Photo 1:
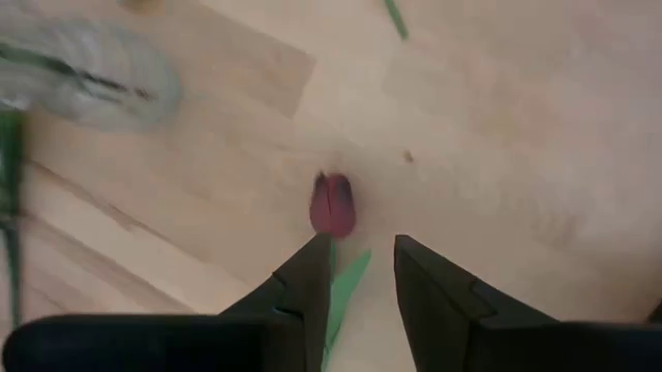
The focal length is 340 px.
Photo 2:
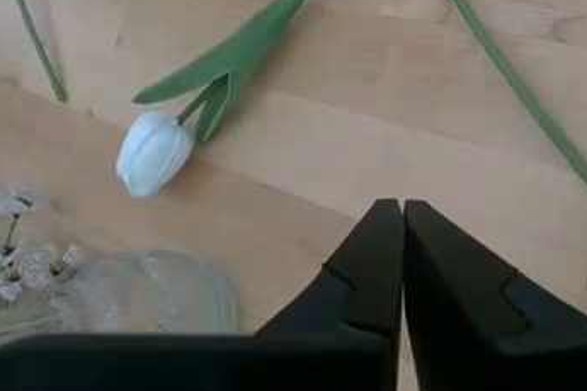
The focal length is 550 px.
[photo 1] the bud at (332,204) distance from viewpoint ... 8.9 inches.
